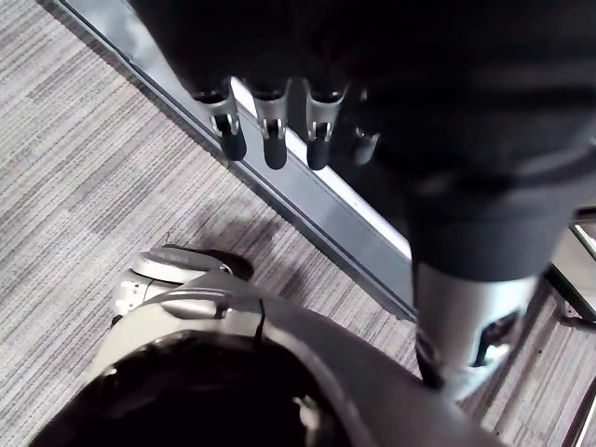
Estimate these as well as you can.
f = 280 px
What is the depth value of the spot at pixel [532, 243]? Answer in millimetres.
61
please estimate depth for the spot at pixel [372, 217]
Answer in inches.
20.3
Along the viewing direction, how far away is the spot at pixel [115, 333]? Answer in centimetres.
15.9
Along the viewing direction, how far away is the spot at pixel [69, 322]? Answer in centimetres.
50.4
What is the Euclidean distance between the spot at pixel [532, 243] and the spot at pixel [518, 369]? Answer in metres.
0.894
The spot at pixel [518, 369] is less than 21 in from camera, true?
No.
